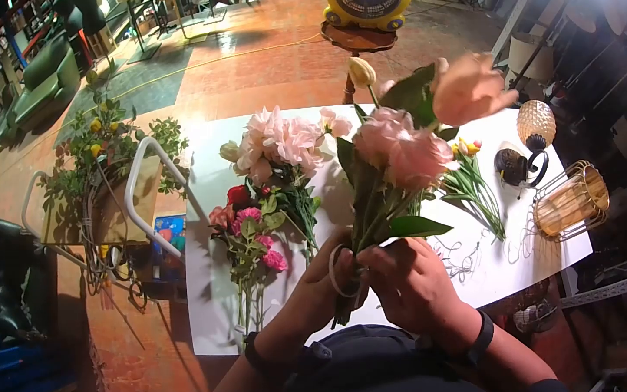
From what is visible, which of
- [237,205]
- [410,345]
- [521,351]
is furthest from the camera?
[237,205]

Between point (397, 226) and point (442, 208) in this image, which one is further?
point (442, 208)

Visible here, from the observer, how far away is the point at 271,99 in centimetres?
188.8

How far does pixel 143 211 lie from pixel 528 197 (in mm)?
1159

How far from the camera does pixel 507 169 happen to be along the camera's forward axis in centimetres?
70.8

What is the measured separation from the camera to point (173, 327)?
123.0cm

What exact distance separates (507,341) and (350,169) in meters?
0.287

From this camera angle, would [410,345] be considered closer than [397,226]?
No

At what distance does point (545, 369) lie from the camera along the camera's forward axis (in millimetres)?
198

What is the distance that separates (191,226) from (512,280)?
931 mm

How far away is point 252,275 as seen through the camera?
0.602 meters

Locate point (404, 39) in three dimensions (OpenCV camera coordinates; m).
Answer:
(0.872, -1.610, 2.266)

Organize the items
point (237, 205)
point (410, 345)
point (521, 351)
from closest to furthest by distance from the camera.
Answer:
point (521, 351) → point (410, 345) → point (237, 205)

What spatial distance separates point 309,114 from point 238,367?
1.819ft

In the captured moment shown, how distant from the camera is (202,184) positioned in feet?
2.364

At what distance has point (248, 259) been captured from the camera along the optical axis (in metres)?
0.584

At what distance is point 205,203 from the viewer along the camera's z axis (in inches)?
27.21

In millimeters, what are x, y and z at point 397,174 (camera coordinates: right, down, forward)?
(62, -16, 191)

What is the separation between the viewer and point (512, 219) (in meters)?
0.667

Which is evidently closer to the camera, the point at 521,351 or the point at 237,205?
the point at 521,351

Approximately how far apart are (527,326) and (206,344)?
1.517m

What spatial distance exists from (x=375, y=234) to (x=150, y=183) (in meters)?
0.594

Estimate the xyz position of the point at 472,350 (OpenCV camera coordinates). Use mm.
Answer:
(172, 176, 222)
